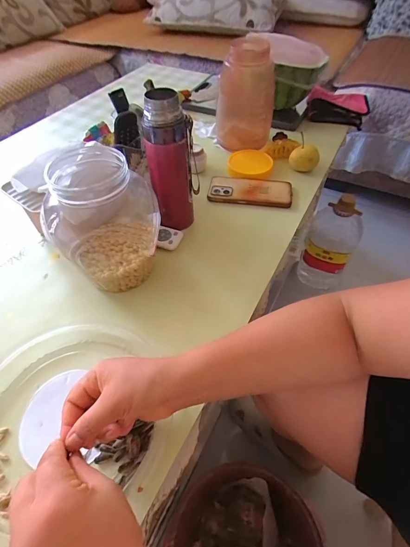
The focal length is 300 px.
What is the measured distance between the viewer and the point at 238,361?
303 mm

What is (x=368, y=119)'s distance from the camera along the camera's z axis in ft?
3.52

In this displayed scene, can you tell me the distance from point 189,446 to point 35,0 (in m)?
2.06

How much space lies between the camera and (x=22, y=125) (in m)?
1.18

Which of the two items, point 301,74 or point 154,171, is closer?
point 154,171

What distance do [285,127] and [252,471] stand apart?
2.466 ft

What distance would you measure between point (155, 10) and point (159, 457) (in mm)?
1860

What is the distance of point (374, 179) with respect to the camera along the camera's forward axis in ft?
4.06

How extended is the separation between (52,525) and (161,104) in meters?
0.43

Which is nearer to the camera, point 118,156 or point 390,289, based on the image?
point 390,289

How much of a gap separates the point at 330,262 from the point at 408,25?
1445 millimetres

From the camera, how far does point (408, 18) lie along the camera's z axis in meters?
1.46

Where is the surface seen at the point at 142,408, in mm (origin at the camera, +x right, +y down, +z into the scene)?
(-57, 123, 276)

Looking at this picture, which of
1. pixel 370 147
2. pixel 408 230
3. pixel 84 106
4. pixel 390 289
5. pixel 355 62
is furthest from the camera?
pixel 355 62

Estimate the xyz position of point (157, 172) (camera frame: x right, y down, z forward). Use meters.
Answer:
(-0.072, -0.152, 0.455)

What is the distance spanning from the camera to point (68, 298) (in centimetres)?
44.9

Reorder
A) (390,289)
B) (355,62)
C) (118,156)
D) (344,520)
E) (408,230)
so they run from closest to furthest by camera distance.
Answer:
(390,289)
(118,156)
(344,520)
(408,230)
(355,62)

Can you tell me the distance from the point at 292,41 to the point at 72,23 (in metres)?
1.52

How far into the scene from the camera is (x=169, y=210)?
50.8 centimetres

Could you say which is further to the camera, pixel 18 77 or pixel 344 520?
pixel 18 77

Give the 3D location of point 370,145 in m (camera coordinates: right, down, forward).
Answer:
(0.626, -0.486, 1.140)

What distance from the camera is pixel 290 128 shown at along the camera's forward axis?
761mm

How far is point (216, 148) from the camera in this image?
716 millimetres
